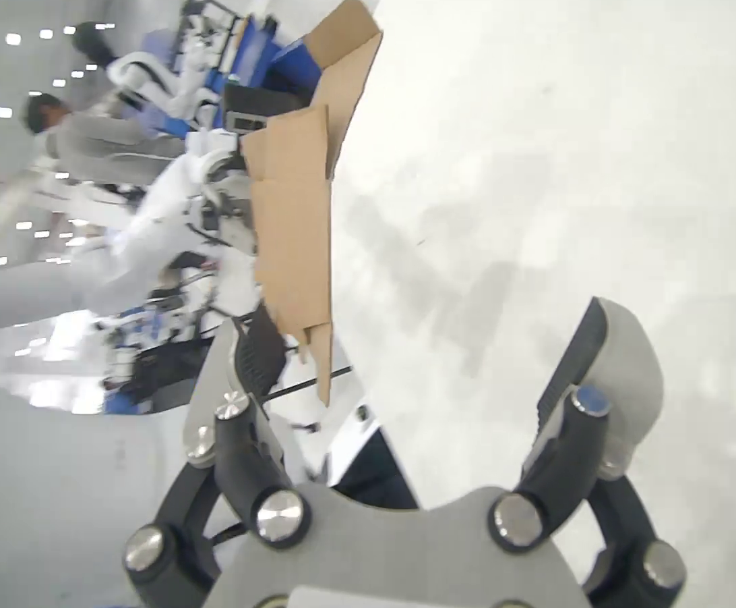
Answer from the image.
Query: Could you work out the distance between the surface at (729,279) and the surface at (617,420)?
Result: 0.194 m
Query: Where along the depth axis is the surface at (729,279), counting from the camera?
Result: 0.174 m
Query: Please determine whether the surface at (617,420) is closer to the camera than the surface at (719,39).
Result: Yes
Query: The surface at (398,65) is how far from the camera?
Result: 0.506 m
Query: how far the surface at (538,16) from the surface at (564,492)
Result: 0.451 m
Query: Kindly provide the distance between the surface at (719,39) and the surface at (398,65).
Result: 0.426 m
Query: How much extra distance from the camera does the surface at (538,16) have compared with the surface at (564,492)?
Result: 0.249 m
